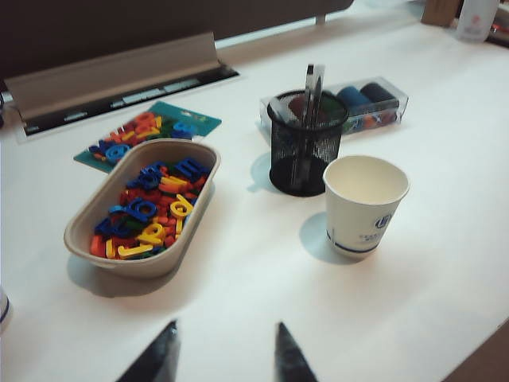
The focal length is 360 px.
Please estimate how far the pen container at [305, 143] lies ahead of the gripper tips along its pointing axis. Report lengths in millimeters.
Close to 297 mm.

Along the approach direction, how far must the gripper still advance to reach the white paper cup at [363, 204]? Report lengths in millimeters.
194 mm.

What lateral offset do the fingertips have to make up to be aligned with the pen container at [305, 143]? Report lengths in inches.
For the pen container at [305, 143]: 2.1 in right.

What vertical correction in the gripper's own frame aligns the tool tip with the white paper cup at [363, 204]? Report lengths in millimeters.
The gripper should go 76 mm down.

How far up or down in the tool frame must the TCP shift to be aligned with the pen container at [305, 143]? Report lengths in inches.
Shift 2.4 in down.

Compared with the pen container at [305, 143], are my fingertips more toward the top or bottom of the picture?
The fingertips are closer to the bottom edge than the pen container at [305, 143].

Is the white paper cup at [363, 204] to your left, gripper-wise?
No

